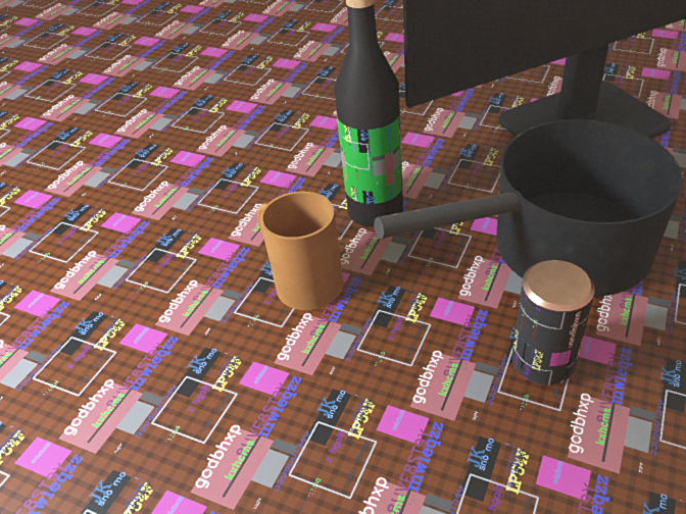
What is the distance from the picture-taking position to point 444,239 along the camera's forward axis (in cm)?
83.4

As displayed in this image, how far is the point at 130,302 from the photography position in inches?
31.63

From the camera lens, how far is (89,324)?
30.82 inches

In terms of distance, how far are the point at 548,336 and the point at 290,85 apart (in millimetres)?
725

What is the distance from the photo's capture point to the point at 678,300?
0.724m

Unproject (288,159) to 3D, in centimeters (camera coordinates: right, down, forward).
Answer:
(-8.1, -14.7, 99.1)

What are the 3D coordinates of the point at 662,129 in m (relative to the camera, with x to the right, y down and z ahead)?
(0.476, -0.191, 0.950)

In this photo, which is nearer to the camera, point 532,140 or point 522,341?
point 522,341

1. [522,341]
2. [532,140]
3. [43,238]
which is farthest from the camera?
[43,238]

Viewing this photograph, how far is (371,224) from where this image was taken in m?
0.860

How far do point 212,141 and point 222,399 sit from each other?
0.492 meters

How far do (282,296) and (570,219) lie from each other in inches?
13.15

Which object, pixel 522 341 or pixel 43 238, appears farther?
pixel 43 238

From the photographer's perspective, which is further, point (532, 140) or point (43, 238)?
point (43, 238)

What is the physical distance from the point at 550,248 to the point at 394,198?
0.723 feet

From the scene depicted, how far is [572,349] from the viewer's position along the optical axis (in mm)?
620

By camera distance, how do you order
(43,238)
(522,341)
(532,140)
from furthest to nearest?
(43,238) > (532,140) > (522,341)

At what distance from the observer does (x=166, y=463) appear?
0.641m

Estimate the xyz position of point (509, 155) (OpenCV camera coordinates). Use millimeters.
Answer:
(203, -124, 786)

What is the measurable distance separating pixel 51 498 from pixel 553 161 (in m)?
0.681

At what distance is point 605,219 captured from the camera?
826mm

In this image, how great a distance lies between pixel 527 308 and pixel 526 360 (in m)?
0.071

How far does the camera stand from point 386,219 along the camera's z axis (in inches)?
25.57
